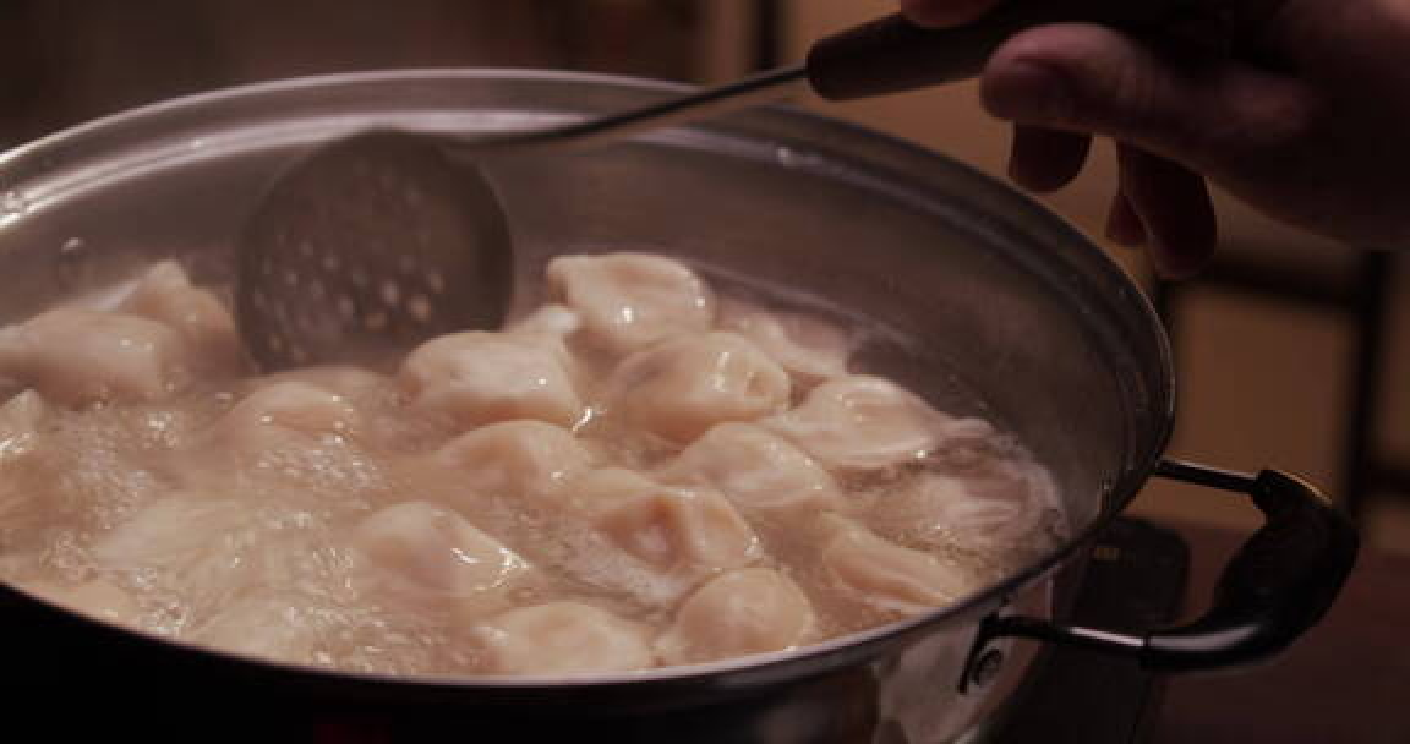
Prompt: Give an estimate of the distance between the boiled dumpling at (x=664, y=522) and point (x=897, y=292). Report lengths in cm.
Response: 15.4

Prompt: Give an estimate of the distance between point (x=522, y=630) and the perforated ladle head at (x=370, y=253). Report lengths in cm.
Response: 16.3

Prompt: Give an estimate of the distance between point (x=473, y=314) and point (x=691, y=214). Report lengths in cm.
Response: 8.6

Prompt: In this picture, how far from the camera is point (x=691, y=214)? Report lengths in cm.
Response: 70.2

